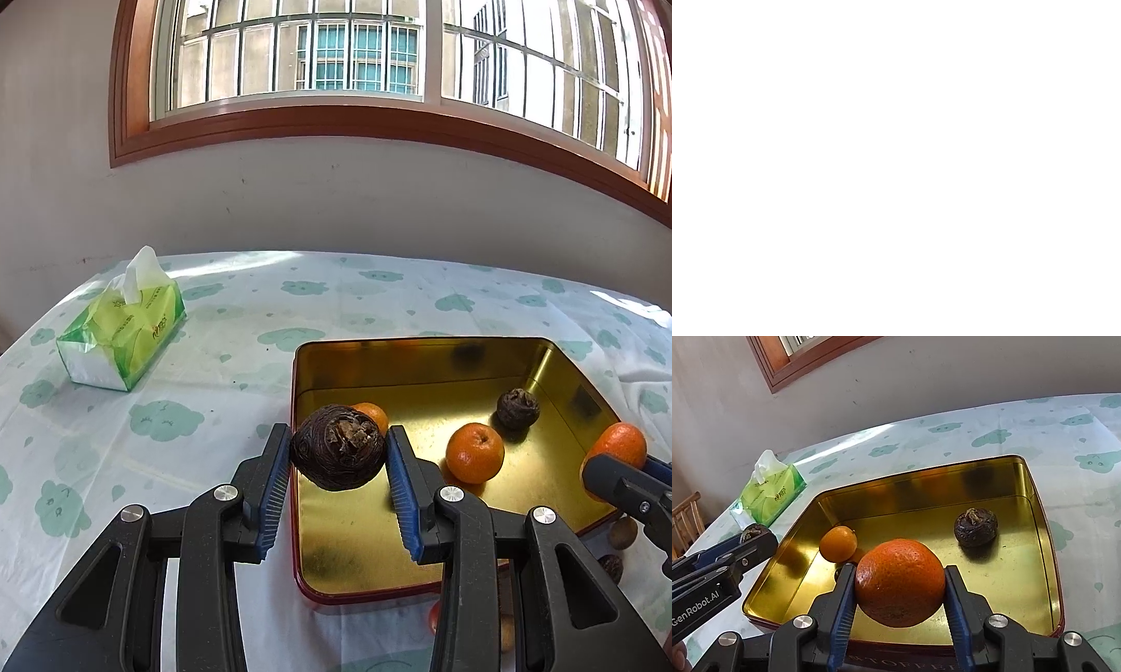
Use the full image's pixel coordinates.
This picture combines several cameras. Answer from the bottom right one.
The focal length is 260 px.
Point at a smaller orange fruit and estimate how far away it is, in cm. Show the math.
Position in the image: (838, 543)
Endpoints: (830, 562), (847, 527)
Apparent span = √((847 − 830)² + (562 − 527)²) = 39 px
Real span ≈ 3.9 cm
Depth = focal length × real span ÷ apparent span = 260 × 3.9 ÷ 39 = 26.0 cm
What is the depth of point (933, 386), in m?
0.61
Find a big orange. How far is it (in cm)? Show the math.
Position in the image: (900, 582)
Endpoints: (855, 583), (945, 583)
Apparent span = 945 − 855 = 90 px
Real span ≈ 3.7 cm
Depth = focal length × real span ÷ apparent span = 260 × 3.7 ÷ 90 = 10.7 cm
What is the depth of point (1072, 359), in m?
0.42
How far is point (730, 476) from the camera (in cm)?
136.5
